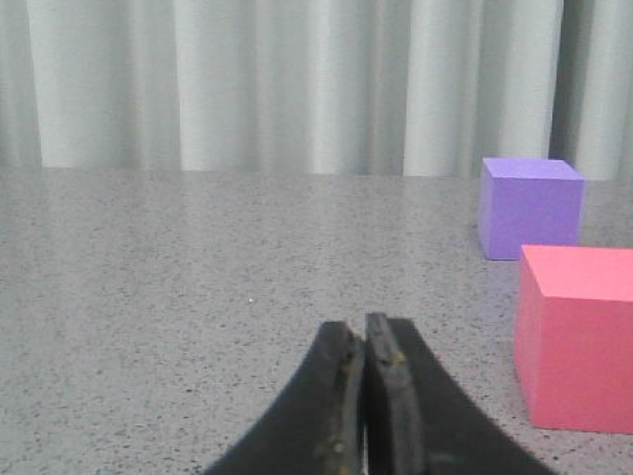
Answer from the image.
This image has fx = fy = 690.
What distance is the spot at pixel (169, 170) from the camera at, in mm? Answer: About 732 mm.
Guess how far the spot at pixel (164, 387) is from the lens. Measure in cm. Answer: It's 32.7 cm away.
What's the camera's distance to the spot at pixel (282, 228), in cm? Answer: Looks like 54.2 cm.
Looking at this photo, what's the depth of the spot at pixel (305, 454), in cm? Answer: Approximately 7.7 cm.
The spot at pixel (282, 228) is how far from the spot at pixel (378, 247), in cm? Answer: Straight line: 8.3 cm.
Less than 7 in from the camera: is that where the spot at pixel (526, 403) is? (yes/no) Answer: No
